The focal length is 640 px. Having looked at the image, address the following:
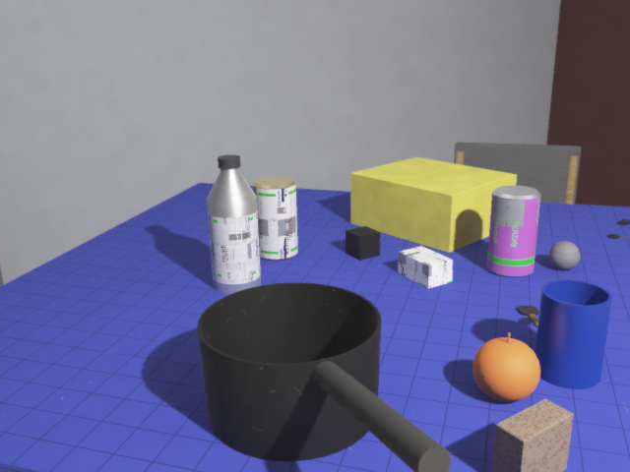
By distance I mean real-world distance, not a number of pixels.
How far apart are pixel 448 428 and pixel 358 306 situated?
5.61 inches

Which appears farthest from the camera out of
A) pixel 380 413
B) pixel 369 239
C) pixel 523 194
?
pixel 369 239

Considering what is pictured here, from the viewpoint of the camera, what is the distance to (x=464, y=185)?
1.037 meters

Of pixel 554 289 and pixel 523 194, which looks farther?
pixel 523 194

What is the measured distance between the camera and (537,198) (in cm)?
87.8

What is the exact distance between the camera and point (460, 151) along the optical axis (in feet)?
7.431

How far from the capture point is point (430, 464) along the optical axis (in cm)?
36.3

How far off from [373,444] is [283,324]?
17.2 cm

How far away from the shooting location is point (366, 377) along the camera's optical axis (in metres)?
0.555

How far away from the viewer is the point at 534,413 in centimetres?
51.0

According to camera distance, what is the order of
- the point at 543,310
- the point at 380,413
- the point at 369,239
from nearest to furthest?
the point at 380,413
the point at 543,310
the point at 369,239

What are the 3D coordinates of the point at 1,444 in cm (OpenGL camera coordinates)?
(-28.3, -18.9, -57.4)

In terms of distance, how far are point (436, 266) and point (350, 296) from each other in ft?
0.880

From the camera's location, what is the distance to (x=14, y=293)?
898 mm

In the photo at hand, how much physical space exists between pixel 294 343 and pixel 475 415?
0.202 metres

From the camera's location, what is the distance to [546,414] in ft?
1.669

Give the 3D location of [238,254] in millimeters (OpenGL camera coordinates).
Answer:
(-103, -25, -860)

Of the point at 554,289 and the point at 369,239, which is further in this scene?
the point at 369,239

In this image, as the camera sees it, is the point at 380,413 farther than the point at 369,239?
No

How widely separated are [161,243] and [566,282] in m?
0.674

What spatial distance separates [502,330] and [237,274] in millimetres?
353

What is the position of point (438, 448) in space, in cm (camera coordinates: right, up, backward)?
(7.1, -12.2, -36.4)

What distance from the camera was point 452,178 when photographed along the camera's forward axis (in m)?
1.083
